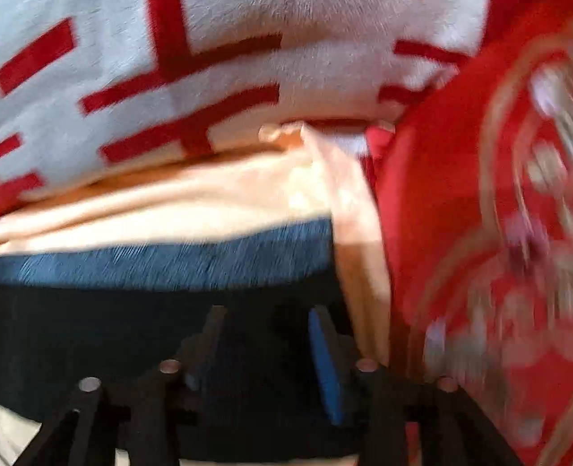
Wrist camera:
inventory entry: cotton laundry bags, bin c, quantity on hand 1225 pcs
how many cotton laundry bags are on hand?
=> there are 1225 pcs of cotton laundry bags on hand.
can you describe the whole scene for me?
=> a gripper's dark fingers reach in from the bottom over a piece of black fabric with a blue-grey band along its top. peach cloth lies around it, with a white and red patterned fabric above and a red patterned one on the right. small pale spots of light repeat across much of the picture.
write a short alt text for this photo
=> a robot gripper's fingers over dark folded fabric, surrounded by patterned red, white and peach cloth.
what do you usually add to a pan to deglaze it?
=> a liquid like wine or stock
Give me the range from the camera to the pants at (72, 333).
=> 17.5 centimetres
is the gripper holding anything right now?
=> doesn't look like it
